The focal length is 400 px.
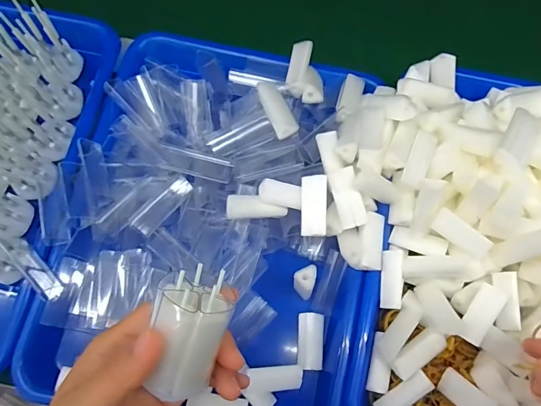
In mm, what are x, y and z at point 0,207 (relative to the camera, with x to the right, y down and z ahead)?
(-224, 7, 357)

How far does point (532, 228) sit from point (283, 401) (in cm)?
22.7

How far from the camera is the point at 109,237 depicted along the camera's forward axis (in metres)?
0.329

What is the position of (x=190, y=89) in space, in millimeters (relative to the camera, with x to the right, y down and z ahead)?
(-68, -95, 374)

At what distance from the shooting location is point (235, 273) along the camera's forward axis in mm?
327

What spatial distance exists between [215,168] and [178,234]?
0.205 ft

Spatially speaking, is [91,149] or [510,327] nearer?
[510,327]

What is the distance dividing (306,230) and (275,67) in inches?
6.96

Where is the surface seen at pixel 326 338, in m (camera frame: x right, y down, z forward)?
(0.046, 0.113, 0.318)

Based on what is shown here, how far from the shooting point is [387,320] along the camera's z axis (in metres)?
0.296

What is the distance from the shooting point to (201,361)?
0.208m

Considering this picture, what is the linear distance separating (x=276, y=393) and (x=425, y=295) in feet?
0.460

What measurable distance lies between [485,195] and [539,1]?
141.2 centimetres

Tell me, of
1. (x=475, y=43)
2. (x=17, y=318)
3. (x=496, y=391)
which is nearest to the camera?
(x=496, y=391)

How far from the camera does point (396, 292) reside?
0.300 m

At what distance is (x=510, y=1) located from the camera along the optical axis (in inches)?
54.35

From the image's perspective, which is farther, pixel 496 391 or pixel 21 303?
pixel 21 303

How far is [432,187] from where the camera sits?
0.292 metres

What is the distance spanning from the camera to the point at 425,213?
306 mm

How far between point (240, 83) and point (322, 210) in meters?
0.147

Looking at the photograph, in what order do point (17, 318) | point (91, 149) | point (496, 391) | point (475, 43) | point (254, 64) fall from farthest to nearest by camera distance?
point (475, 43) > point (254, 64) > point (91, 149) > point (17, 318) > point (496, 391)

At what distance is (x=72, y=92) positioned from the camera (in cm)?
39.6

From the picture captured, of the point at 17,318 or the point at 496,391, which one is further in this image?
the point at 17,318
